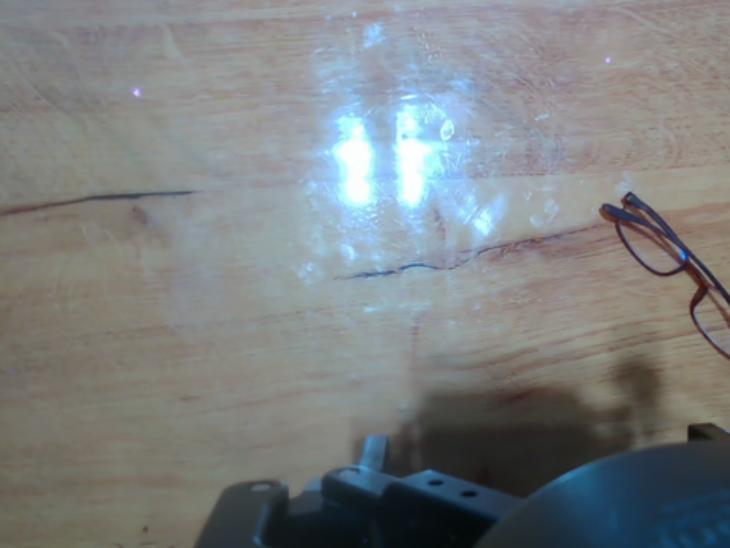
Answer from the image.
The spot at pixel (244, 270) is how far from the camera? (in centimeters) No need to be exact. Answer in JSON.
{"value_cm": 43}

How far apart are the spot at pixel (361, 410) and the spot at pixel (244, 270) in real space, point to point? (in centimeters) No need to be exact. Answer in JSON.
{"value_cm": 11}

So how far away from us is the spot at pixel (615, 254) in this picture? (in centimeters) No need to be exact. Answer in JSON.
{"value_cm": 42}

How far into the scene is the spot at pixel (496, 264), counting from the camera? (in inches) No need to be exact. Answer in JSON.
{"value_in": 17}

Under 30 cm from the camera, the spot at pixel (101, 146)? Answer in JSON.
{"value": false}

